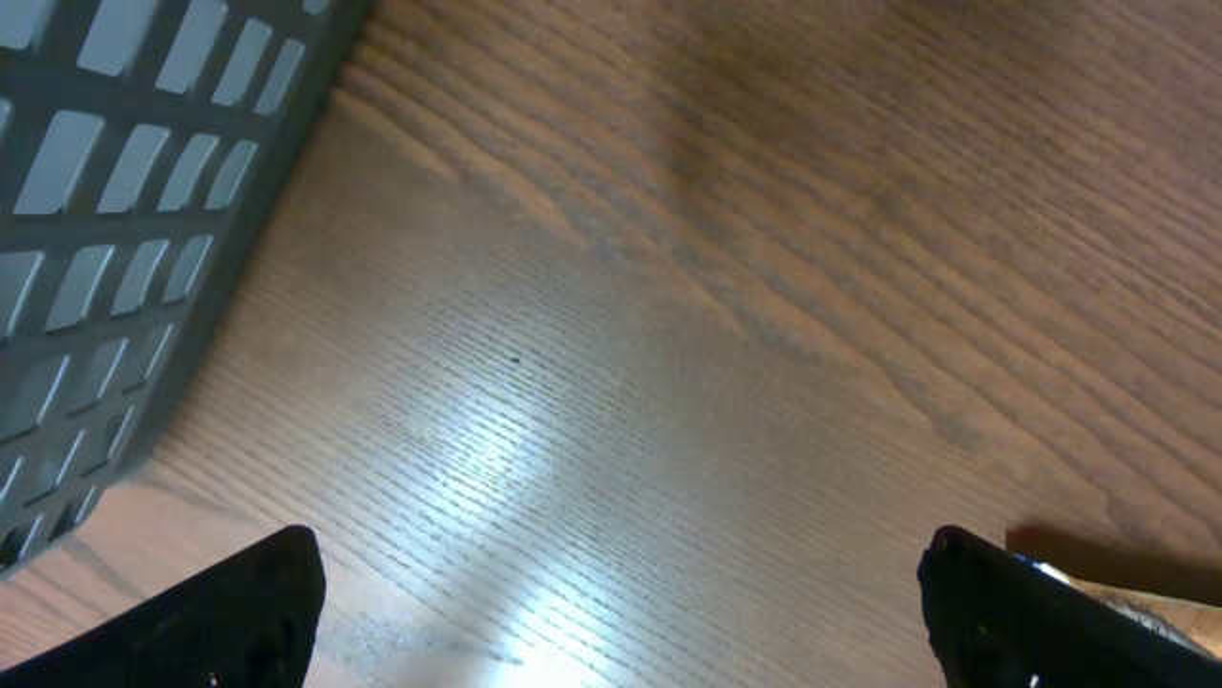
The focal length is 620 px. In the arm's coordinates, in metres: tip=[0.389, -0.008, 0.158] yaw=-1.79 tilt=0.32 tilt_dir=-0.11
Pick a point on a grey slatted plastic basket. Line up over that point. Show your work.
Grey slatted plastic basket: at (163, 92)
Where the gripper would land: (627, 371)
Gap right in the picture: about -0.116 m
Gap up in the picture: about 0.087 m
Picture right, in the arm's axes = (cos(yaw), sin(yaw)) = (cos(-1.79), sin(-1.79)) = (-0.217, -0.976)
Picture up, in the arm's axes = (-sin(yaw), cos(yaw)) = (0.976, -0.217)
Move = gap right * picture right + gap up * picture up = -0.116 * (-0.217, -0.976) + 0.087 * (0.976, -0.217) = (0.110, 0.094) m
New position = tip + move = (0.389, -0.008) + (0.110, 0.094) = (0.499, 0.086) m
Length of the move = sqrt(0.110^2 + 0.094^2) = 0.145 m
Already lined up (within 0.02 m)? 0.145 >= 0.02, so no
